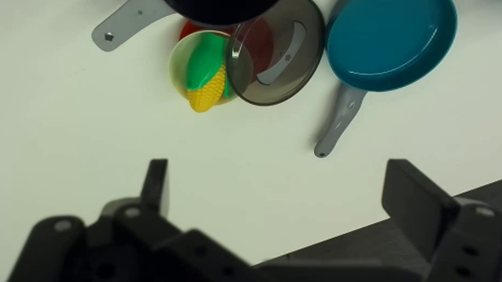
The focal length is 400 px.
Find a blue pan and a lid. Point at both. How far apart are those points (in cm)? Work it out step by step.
Blue pan: pixel (393, 18), depth: about 38.5 cm
Lid: pixel (275, 48), depth: about 37.5 cm
Offset across the image: about 12.0 cm
Depth offset = 38.5 - 37.5 = 1.0 cm
Straight-line distance = sqrt(offset across the image^2 + depth offset^2) = sqrt(12.0^2 + 1.0^2) = 12.0 cm
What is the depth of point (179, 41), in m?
0.370
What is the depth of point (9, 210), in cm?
57.0
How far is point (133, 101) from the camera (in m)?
0.455
